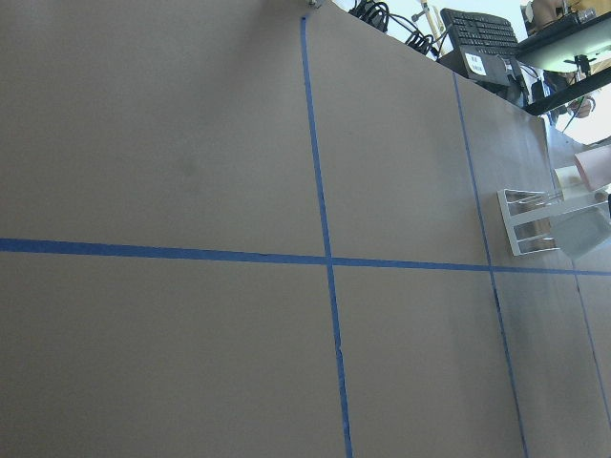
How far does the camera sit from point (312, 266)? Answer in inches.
20.4 inches
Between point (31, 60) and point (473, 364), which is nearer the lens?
point (31, 60)
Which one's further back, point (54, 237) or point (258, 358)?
point (258, 358)
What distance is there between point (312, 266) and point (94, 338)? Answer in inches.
9.7 inches
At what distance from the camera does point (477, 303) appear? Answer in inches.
28.8 inches
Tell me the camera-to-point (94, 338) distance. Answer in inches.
13.9 inches
